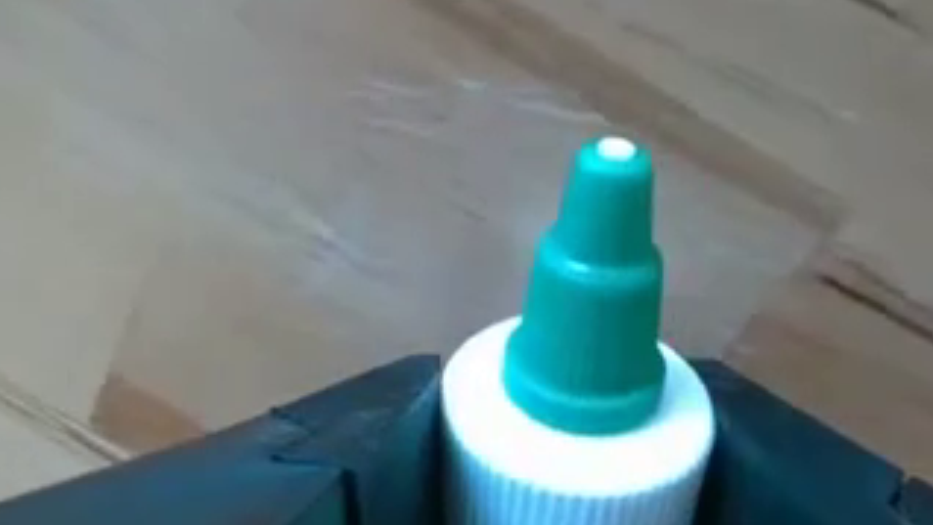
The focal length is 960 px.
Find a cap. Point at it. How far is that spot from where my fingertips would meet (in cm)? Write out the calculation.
Where the fingertips would meet: pixel (574, 397), depth ≈ 10.9 cm
Cap: pixel (576, 403), depth ≈ 8.6 cm
Ahead = object depth − fingertip depth = 8.6 − 10.9 = -2.3 cm
Right of the fingertips ≈ -0.2 cm
Down from the fingertips ≈ -0.3 cm
Total distance = √(ahead² + right² + down²) = √((-2.3)² + (-0.2)² + (-0.3)²) = 2.3 cm
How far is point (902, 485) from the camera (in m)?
0.073
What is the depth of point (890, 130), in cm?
9.4
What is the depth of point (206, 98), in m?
0.109
